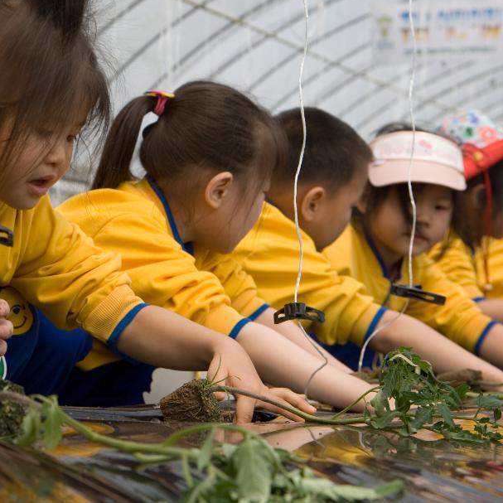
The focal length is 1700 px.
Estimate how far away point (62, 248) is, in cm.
185.6
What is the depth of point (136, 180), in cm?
228.6
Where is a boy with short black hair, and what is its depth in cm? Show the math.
Location: (321, 230)
Endpoints: (277, 116), (380, 351)
Apparent size = sqrt((380 - 277)^2 + (351 - 116)^2) = 257 px
True size: about 37.5 cm
Distance from the camera = focal length * true size / apparent size = 1700 * 37.5 / 257 = 248.1 cm
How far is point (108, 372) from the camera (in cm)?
216.8
